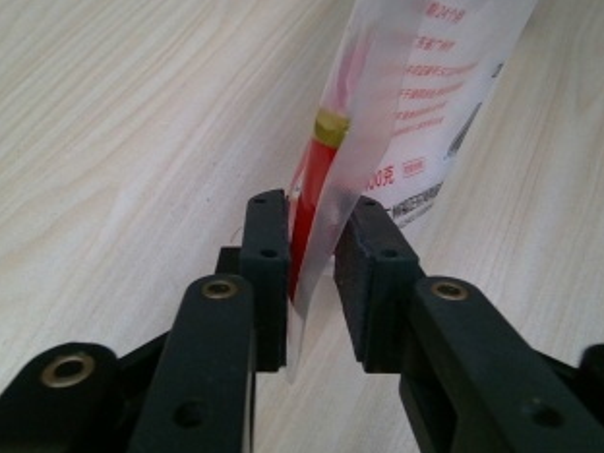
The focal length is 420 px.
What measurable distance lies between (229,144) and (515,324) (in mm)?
145

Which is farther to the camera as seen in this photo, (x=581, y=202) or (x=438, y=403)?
(x=581, y=202)

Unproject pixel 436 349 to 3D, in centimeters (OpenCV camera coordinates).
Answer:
(2.1, 1.9, 6.5)

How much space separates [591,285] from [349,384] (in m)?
0.11

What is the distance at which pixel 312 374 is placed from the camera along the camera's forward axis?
15.3 cm

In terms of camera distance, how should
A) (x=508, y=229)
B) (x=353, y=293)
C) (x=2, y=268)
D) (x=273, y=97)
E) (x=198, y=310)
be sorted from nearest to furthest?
(x=198, y=310), (x=353, y=293), (x=2, y=268), (x=508, y=229), (x=273, y=97)

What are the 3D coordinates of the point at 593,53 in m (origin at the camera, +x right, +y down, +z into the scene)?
(0.166, -0.099, 0.246)

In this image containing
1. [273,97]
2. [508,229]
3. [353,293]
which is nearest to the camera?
[353,293]

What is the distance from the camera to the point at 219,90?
0.702ft

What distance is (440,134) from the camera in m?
0.14

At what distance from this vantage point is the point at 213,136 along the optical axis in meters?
0.20

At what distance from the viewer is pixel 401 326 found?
82mm

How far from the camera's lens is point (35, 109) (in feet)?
0.66

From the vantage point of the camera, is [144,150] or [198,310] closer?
[198,310]

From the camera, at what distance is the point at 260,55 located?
228 millimetres

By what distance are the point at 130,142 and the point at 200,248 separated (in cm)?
6.6

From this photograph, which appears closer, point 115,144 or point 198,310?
point 198,310

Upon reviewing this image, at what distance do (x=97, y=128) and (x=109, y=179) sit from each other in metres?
0.03

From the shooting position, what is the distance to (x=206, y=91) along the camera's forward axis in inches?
8.38

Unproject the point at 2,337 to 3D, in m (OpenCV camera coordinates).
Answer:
(-0.111, 0.041, 0.150)

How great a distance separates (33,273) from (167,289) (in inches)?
2.13

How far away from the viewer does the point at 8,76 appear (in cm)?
20.9
